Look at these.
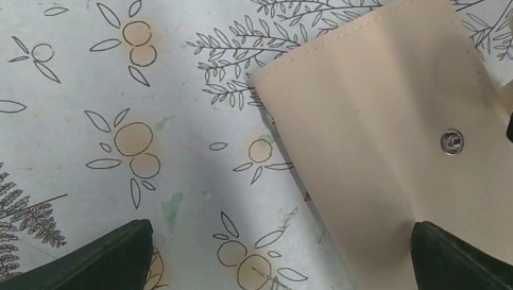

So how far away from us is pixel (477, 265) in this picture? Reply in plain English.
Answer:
I'd estimate 9.8 centimetres.
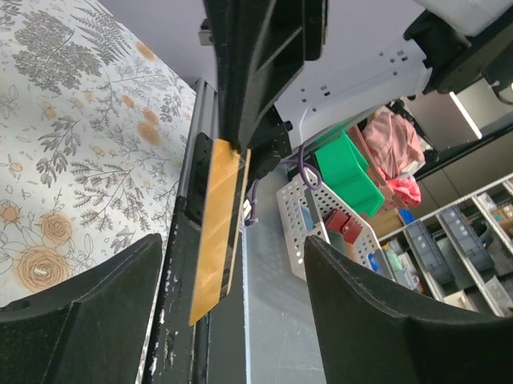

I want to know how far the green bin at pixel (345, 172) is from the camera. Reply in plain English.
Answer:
Approximately 73.8 centimetres.
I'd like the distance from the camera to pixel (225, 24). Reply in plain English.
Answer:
Close to 15.6 centimetres.
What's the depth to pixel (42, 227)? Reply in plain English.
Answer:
27.9 centimetres or so.
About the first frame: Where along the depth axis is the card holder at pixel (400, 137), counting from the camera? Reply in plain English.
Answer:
Somewhere near 15.3 centimetres.
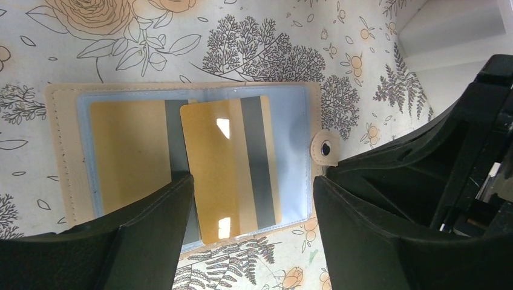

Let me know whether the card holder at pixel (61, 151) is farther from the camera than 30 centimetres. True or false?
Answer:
False.
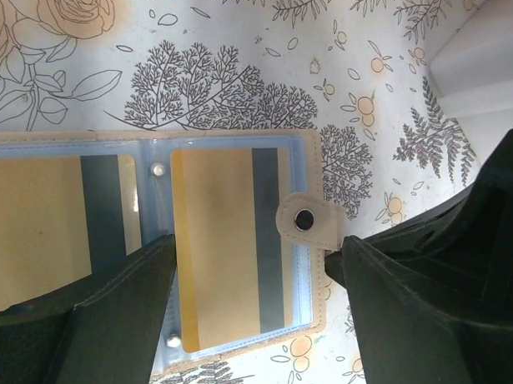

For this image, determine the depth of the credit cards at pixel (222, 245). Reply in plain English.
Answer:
Close to 16.0 centimetres.
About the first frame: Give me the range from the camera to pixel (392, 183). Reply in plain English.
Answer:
About 15.1 centimetres.
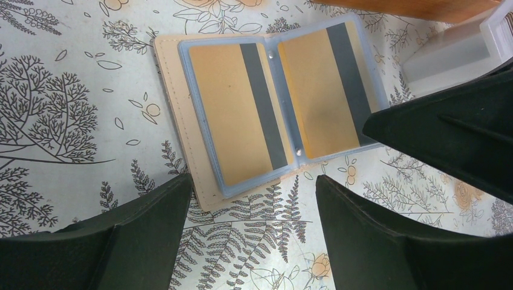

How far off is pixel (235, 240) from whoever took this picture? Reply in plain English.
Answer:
Close to 16.3 centimetres.
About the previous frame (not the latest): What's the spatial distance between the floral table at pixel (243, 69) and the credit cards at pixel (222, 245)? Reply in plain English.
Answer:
It's about 8.1 centimetres.
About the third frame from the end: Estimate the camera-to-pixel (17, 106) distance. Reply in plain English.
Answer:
It's 11.9 centimetres away.
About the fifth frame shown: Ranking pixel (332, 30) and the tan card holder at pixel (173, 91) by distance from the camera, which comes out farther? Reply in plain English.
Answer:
Farther: pixel (332, 30)
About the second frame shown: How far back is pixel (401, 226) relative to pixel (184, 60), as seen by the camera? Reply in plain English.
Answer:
326.3 centimetres more distance.
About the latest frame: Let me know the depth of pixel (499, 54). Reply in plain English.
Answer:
It's 20.6 centimetres away.
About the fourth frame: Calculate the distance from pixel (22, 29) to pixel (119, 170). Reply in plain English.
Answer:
Best guess: 5.9 centimetres.
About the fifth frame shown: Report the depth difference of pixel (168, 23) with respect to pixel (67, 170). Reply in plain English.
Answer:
3.2 centimetres.
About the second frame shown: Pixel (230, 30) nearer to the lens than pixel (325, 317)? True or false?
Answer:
False.
